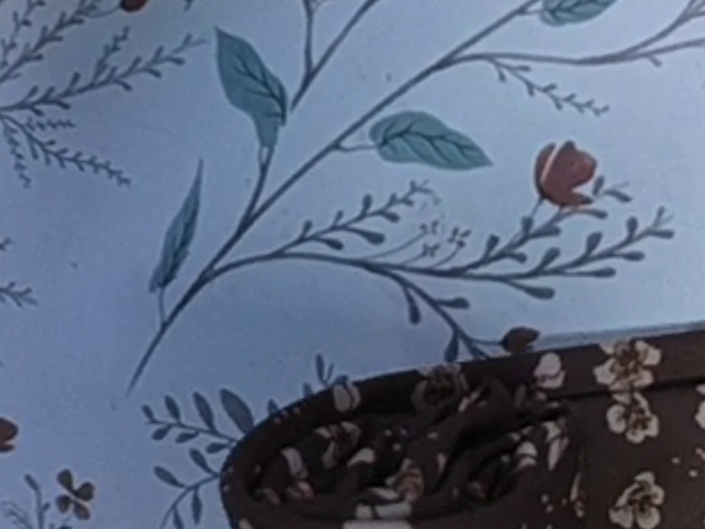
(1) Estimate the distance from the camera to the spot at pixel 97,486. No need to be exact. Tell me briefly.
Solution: Approximately 17 cm.
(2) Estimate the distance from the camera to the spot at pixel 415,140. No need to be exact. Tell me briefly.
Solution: Approximately 14 cm.
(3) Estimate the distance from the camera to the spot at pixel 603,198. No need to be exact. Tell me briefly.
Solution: Approximately 13 cm.
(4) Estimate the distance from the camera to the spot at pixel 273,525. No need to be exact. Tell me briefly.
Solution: Approximately 7 cm.
